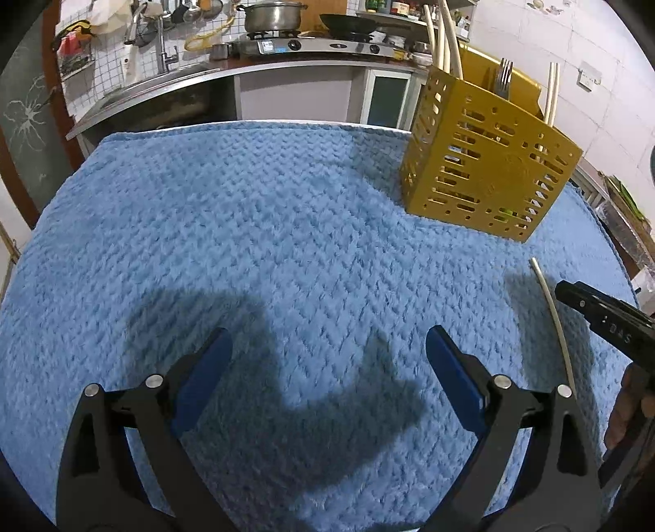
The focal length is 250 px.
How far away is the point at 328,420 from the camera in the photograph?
11.6 cm

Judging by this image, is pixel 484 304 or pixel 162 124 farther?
pixel 162 124

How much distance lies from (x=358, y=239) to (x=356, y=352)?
89 mm

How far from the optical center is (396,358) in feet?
0.46

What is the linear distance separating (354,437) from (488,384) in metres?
0.08

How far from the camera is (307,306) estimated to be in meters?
0.16

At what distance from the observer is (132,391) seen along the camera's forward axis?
56 mm

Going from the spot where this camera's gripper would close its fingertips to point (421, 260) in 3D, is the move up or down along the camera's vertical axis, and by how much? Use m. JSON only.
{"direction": "up", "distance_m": 0.035}

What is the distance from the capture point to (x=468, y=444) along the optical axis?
10.6 centimetres

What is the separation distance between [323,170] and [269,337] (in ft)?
0.57

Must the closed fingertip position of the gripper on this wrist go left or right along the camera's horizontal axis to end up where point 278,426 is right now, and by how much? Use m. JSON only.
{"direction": "left", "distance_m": 0.025}

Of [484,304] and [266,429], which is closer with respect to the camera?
[266,429]

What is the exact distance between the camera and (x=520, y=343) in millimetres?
149

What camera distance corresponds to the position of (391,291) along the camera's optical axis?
0.554 feet

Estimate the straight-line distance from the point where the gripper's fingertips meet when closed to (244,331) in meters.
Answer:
0.05

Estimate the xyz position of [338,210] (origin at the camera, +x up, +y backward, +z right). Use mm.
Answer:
(43, -211, 10)

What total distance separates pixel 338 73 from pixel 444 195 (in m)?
1.04

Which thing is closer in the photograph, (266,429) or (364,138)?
(266,429)

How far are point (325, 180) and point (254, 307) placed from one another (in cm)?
14.3

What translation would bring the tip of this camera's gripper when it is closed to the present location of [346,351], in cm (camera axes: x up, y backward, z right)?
(-1.8, -1.0, 1.1)

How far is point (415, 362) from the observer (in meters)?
0.14

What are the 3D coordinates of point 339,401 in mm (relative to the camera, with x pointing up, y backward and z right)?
(-77, -123, 7)

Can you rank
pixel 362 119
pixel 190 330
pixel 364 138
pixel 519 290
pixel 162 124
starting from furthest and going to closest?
pixel 362 119, pixel 162 124, pixel 364 138, pixel 519 290, pixel 190 330

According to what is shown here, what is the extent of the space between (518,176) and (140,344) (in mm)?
316

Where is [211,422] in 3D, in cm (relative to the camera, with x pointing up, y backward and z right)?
(-8.7, -10.6, -6.3)

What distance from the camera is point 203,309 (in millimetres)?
146

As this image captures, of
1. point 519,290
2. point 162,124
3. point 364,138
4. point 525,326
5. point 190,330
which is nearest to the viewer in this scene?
point 190,330
